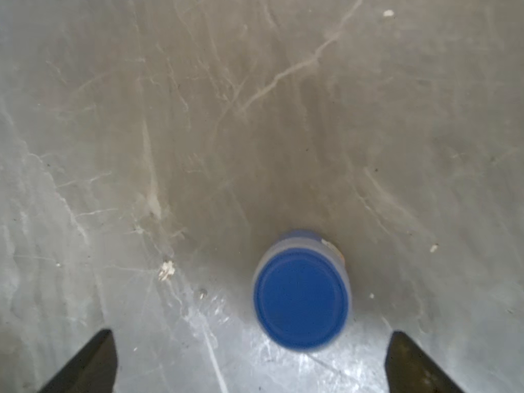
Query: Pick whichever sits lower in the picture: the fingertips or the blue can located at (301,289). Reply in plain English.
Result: The fingertips are lower in the picture.
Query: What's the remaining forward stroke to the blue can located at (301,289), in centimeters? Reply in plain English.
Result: The fingertips would draw even with the blue can located at (301,289) after a forward move of 2.1 centimeters.
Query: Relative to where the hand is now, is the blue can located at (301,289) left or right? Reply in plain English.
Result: To reach the blue can located at (301,289), the hand has to go right.
